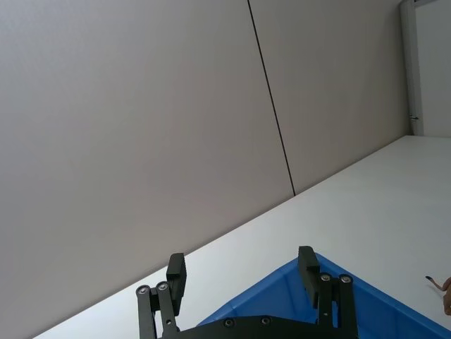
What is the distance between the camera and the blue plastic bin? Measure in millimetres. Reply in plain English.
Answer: I'd estimate 327 millimetres.
